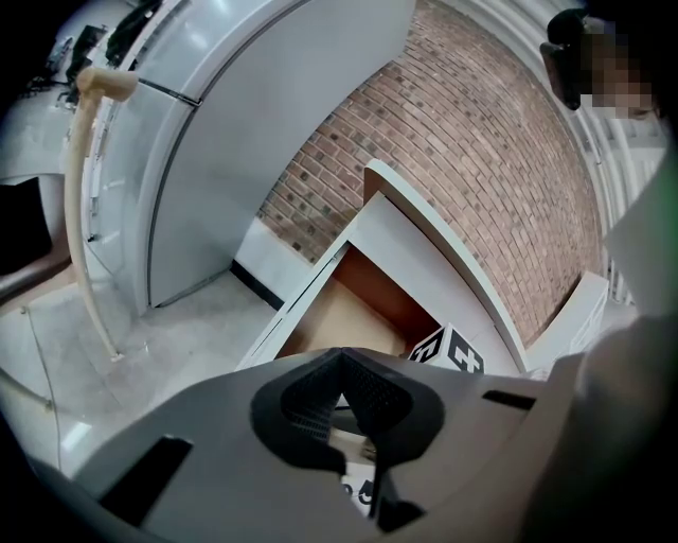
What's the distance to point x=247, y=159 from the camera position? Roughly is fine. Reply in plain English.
It's about 0.40 m away.

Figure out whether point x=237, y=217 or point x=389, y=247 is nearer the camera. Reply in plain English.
Point x=389, y=247 is closest.

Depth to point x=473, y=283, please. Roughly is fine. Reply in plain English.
That's 0.18 m.

